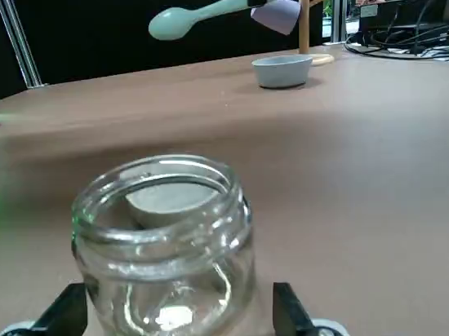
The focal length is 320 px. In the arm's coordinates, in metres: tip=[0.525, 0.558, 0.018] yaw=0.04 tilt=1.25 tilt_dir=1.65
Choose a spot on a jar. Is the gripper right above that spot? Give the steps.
Jar: pixel (170, 285)
Going straight down, the gripper lands at: (182, 286)
Offset right in the image ≈ -0.005 m
Offset up in the image ≈ -0.002 m
Image right, in the arm's axes = (cos(yaw), sin(yaw)) = (cos(0.04), sin(0.04)) = (0.999, 0.040)
Image up, in the arm's axes = (-sin(yaw), cos(yaw)) = (-0.040, 0.999)
Move = offset right × image right + offset up × image up = -0.005 × (0.999, 0.040) + (-0.002) × (-0.040, 0.999) = (-0.005, -0.002) m
New position = tip + move = (0.525, 0.558) + (-0.005, -0.002) = (0.520, 0.556) m
Distance to move = √((-0.005)² + (-0.002)²) = 0.005 m
Lined up (within 0.02 m)? 0.005 < 0.02, so yes
